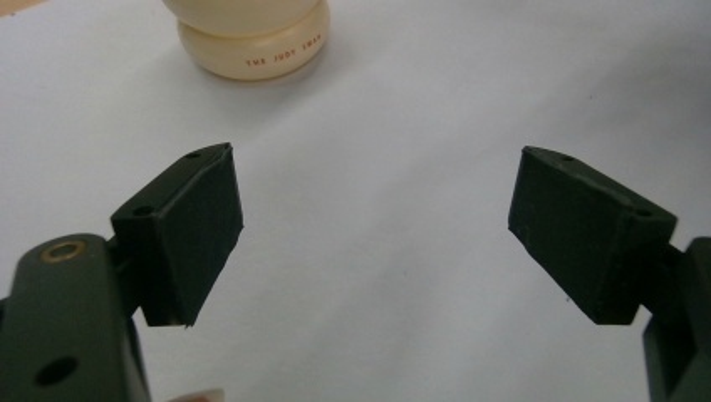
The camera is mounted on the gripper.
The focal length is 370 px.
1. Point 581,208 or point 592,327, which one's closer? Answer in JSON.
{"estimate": "point 581,208"}
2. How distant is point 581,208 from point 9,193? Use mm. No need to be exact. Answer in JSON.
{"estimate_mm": 272}
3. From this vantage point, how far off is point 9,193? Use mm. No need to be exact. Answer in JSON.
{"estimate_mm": 202}
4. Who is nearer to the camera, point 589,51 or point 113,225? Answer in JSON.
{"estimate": "point 113,225"}
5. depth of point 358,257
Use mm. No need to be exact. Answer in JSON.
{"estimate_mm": 182}
